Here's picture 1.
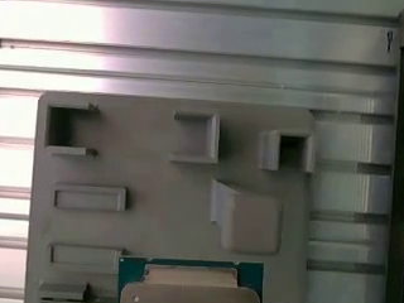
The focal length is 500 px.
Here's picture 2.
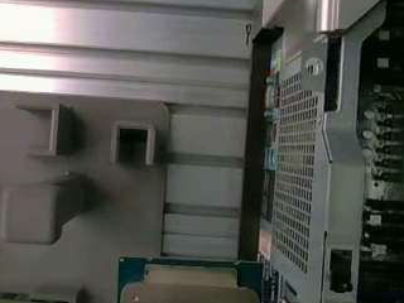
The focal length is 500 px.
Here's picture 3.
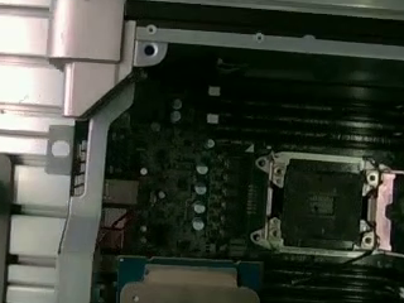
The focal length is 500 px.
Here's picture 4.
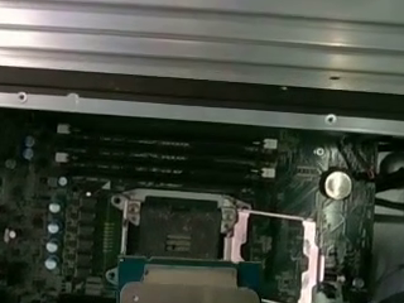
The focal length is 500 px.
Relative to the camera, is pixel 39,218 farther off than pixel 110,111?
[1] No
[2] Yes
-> 2
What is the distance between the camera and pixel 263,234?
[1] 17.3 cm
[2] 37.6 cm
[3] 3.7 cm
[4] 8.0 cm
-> 2
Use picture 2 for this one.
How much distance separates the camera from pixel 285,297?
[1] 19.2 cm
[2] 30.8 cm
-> 2
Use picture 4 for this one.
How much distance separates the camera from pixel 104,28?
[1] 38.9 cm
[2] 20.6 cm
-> 1
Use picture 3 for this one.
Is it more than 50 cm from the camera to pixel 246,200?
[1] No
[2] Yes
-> 1
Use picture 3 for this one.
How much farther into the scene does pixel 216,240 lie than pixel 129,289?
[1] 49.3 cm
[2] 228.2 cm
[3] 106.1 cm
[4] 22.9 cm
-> 4
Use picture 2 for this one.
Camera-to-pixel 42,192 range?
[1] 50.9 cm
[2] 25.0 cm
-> 2
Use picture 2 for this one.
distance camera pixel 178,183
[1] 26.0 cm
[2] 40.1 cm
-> 2
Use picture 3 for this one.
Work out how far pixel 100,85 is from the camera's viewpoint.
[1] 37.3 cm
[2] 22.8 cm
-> 2
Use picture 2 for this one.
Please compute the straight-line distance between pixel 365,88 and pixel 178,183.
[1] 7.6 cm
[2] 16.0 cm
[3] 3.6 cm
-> 2
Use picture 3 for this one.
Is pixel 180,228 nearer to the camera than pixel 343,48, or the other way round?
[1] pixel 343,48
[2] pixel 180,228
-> 1
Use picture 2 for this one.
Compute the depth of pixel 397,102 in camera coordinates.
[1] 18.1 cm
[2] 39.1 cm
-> 2
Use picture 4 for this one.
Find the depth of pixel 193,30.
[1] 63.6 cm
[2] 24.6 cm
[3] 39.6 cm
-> 3
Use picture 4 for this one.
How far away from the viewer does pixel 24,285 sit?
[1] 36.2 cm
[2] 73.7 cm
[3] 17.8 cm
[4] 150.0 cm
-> 1
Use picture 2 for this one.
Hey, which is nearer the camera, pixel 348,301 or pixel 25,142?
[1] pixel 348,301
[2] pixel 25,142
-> 1
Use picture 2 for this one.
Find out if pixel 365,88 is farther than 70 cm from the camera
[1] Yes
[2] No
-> 2
